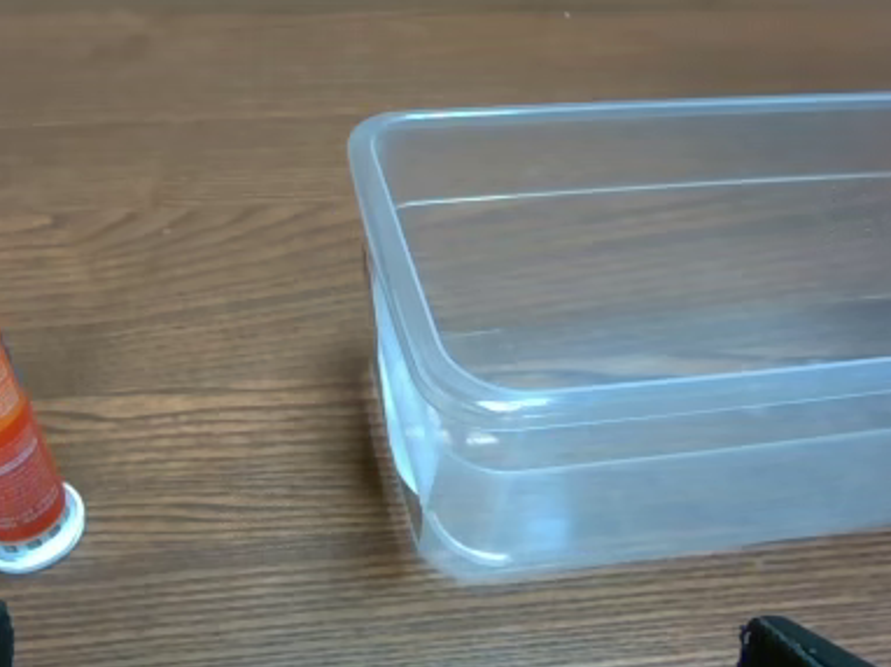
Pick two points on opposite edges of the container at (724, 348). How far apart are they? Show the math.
Actual span ≈ 15.2 cm
Edge pixels: (731, 99), (752, 541)
Span in pixels = √((752 - 731)² + (541 - 99)²) = 442 px
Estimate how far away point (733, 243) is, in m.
0.309
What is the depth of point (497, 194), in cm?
27.1
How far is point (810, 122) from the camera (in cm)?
27.1
